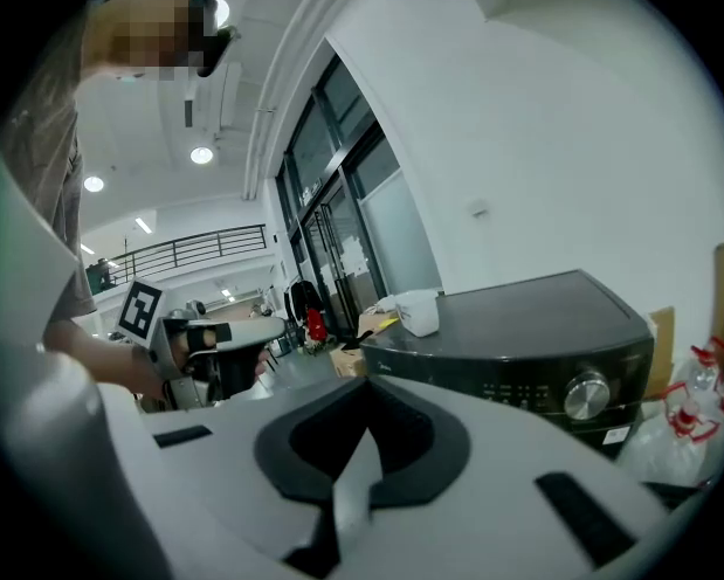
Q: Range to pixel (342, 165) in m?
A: 1.98 meters
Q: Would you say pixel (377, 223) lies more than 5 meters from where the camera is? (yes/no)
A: no
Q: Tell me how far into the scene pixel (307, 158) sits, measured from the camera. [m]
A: 2.86 meters
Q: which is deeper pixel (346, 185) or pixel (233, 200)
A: pixel (233, 200)
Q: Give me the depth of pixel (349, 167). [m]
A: 2.02 meters
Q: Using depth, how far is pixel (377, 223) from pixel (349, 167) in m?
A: 0.91 meters
